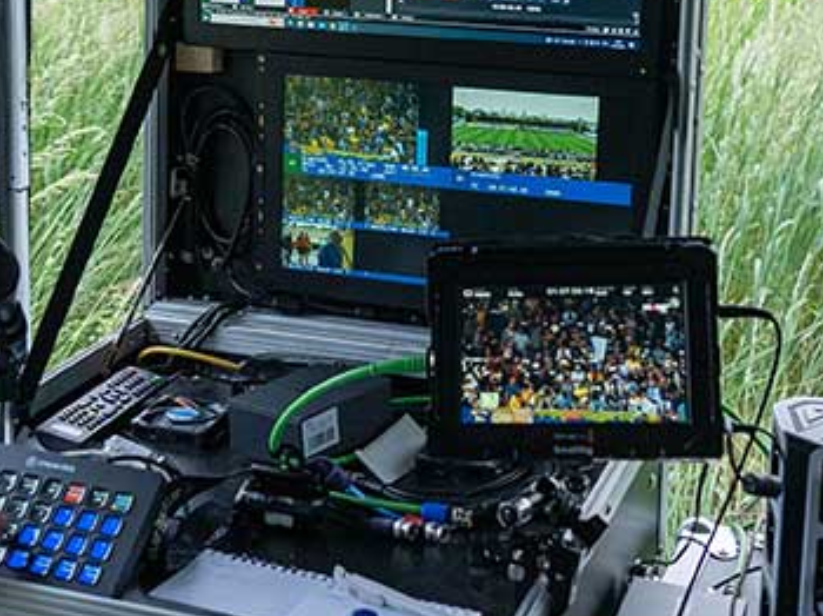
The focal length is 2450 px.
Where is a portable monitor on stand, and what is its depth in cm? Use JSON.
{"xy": [574, 349], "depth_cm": 165.2}
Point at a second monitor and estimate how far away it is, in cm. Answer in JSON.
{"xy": [438, 170], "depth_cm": 186.8}
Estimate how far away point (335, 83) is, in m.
1.90
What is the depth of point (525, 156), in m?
1.84
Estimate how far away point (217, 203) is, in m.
1.98
